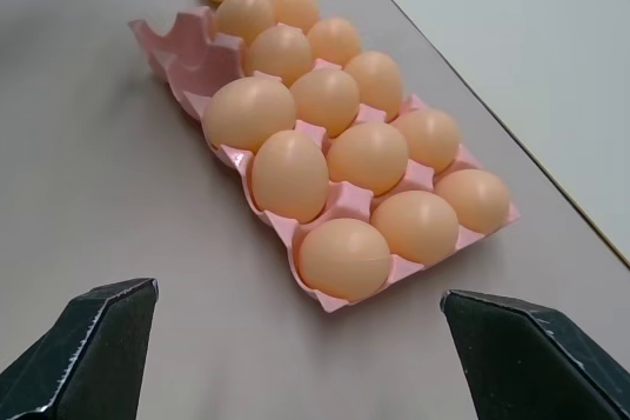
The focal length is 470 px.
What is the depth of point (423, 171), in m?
0.25
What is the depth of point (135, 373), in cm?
9.0
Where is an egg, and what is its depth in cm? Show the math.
Pixel: (343, 255)
Edge pixels: (302, 243), (390, 273)
Size in pixels = sqrt((390 - 302)^2 + (273 - 243)^2) = 93 px
Real size ≈ 4.2 cm
Distance = focal length * real size / size in pixels = 470 * 4.2 / 93 = 21.2 cm
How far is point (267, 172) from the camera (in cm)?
22.3
